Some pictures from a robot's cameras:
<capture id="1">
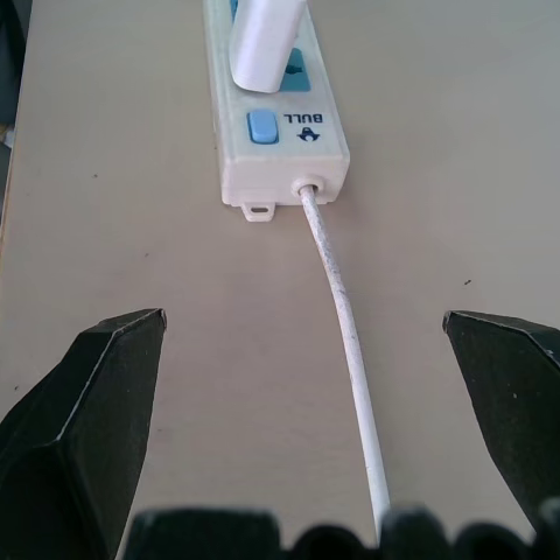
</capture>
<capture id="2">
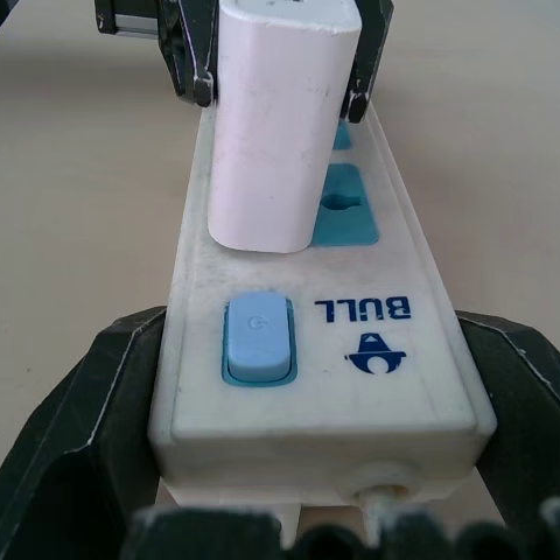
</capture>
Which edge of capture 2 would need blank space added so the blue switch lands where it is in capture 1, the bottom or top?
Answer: bottom
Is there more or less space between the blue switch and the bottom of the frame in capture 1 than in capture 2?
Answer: more
